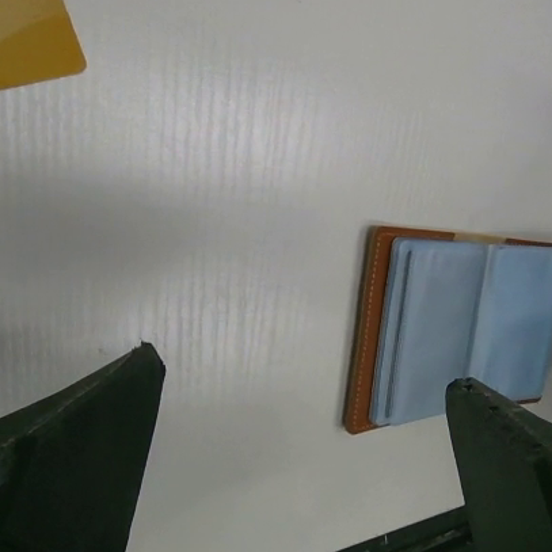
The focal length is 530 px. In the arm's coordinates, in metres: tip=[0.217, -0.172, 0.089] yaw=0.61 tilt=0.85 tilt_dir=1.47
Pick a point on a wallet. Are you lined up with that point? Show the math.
Wallet: at (472, 308)
Going straight down, the gripper lands at: (191, 329)
Error right in the image ~ 0.156 m
Error up in the image ~ -0.014 m, ignoring height (the point only appears above the landing spot because of the viewpoint)
Image right, in the arm's axes = (cos(yaw), sin(yaw)) = (cos(0.61), sin(0.61)) = (0.820, 0.573)
Image up, in the arm's axes = (-sin(yaw), cos(yaw)) = (-0.573, 0.820)
Move = error right * image right + error up * image up = 0.156 * (0.820, 0.573) + (-0.014) * (-0.573, 0.820) = (0.136, 0.078) m
Target = tip + move = (0.217, -0.172) + (0.136, 0.078) = (0.353, -0.094) m
Length of the move = sqrt(0.136**2 + 0.078**2) = 0.157 m
Lined up (within 0.02 m)? 0.157 >= 0.02, so no
